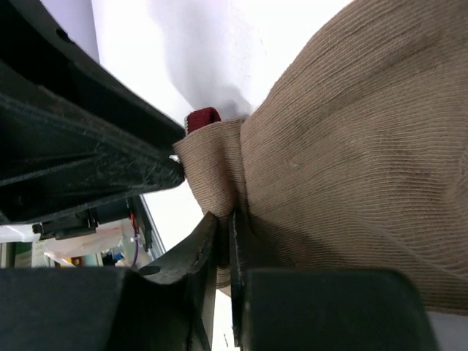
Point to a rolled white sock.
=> Not in this picture.
Locate a tan sock and estimate the distance from the camera (millimeters).
=> x=351, y=146, 83 millimetres
